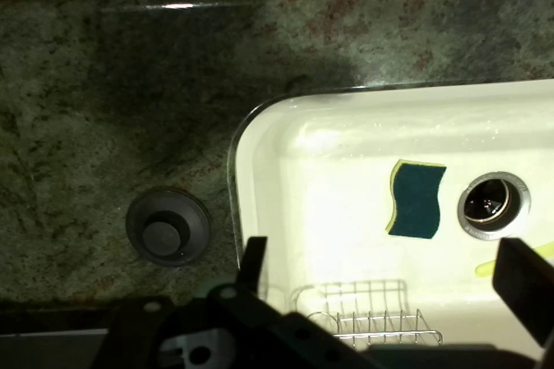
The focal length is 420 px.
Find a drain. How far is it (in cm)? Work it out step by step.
Pixel: (495, 197)
Edges: (458, 206), (530, 206)
Span in pixels = 530 − 458 = 72 px
Physical span ≈ 10.6 cm
Depth = focal length × physical span ÷ span in pixels = 420 × 10.6 ÷ 72 = 61.8 cm
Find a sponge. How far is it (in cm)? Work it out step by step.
Pixel: (416, 176)
Edges: (410, 237), (419, 162)
Span in pixels = √((419 − 410)² + (237 − 162)²) = 76 px
Physical span ≈ 12.1 cm
Depth = focal length × physical span ÷ span in pixels = 420 × 12.1 ÷ 76 = 66.9 cm
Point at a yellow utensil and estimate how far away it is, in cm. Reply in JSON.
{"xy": [551, 249], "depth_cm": 67.2}
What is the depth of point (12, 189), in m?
0.417
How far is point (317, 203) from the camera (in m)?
0.643
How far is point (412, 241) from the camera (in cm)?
67.4
